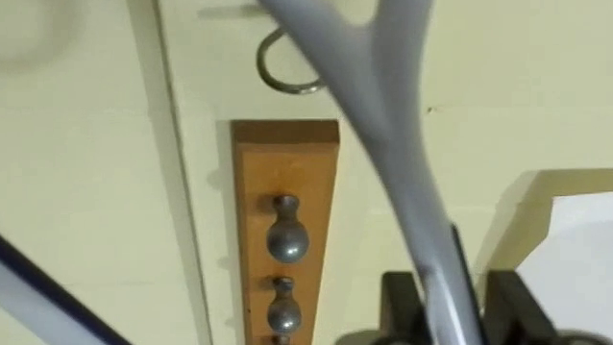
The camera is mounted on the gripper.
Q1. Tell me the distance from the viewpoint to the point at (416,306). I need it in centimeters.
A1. 14.4

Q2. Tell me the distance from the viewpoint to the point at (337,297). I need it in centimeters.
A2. 44.1

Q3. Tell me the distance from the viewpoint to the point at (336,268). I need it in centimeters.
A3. 40.0

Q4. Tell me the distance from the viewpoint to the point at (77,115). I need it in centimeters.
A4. 32.0

